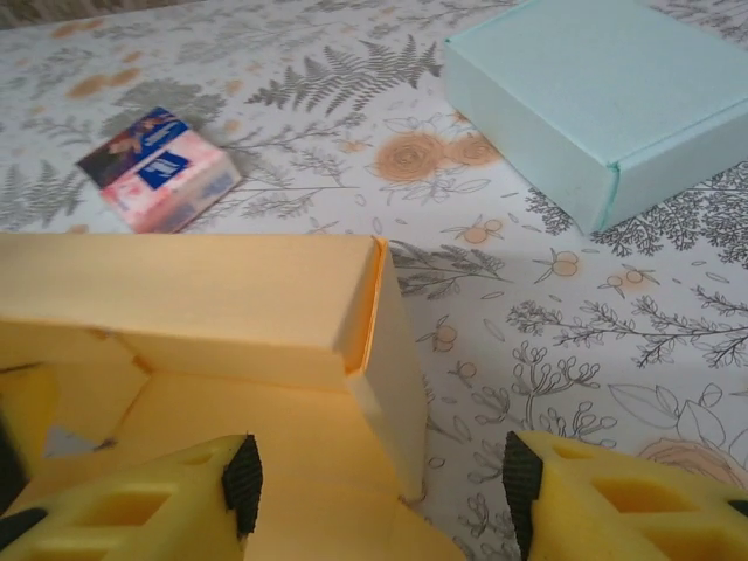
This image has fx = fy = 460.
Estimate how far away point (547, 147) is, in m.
0.225
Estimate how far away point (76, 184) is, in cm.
35.4
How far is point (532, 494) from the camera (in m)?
0.080
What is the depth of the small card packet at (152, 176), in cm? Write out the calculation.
Physical size ~ 7.1 cm
Endpoints: (113, 207), (203, 138)
Apparent size = sqrt((203 - 113)**2 + (207 - 138)**2) = 113 px
Distance = focal length * physical size / apparent size = 460 * 7.1 / 113 = 28.9 cm
